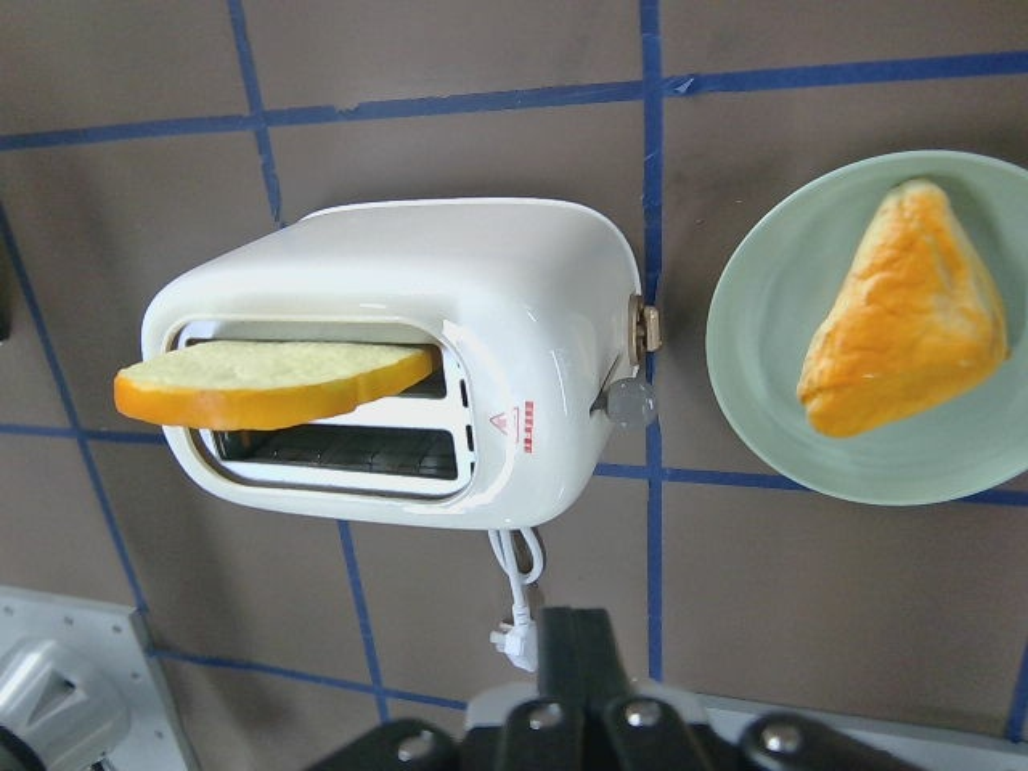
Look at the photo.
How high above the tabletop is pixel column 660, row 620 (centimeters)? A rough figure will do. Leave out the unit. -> 0
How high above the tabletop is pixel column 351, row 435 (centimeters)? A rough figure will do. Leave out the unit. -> 13
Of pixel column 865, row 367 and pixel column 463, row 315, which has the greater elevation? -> pixel column 463, row 315
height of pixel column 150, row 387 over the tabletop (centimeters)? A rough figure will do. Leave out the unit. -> 23
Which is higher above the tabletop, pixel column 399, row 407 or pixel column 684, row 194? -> pixel column 399, row 407
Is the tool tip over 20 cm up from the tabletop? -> yes
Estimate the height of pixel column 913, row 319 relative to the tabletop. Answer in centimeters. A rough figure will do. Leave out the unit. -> 5
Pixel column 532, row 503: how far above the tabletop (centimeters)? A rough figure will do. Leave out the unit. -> 16
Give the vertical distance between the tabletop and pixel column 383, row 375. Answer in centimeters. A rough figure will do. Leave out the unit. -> 19
